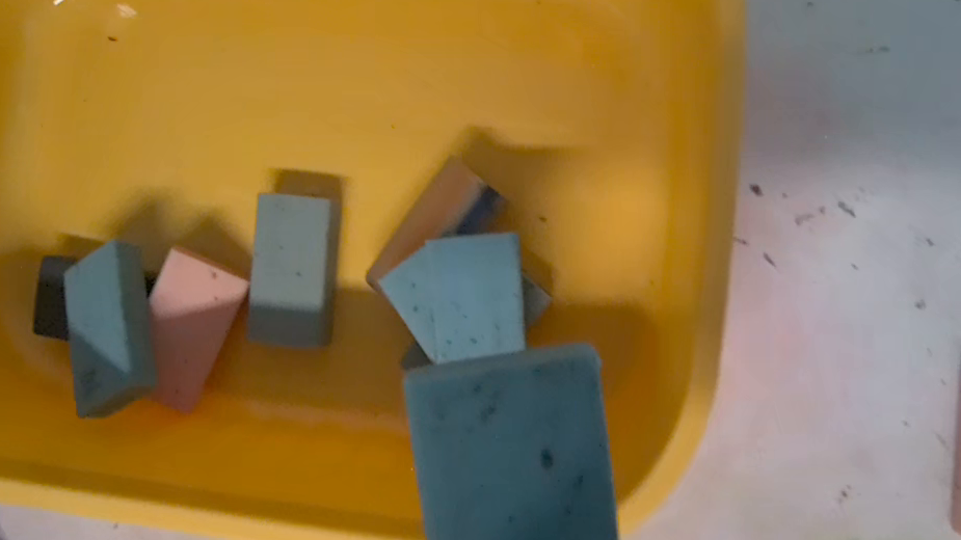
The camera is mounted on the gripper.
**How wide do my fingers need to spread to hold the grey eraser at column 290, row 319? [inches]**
Roughly 1.0 in.

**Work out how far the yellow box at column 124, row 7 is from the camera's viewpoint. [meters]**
It's 0.242 m away.

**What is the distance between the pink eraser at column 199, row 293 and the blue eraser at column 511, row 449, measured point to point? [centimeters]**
That's roughly 16.6 cm.

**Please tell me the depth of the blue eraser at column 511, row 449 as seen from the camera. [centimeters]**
The blue eraser at column 511, row 449 sits about 8.6 cm away.

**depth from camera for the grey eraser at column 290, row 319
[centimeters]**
Around 21.9 cm.

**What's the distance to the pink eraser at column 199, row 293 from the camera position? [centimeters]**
About 21.9 cm.

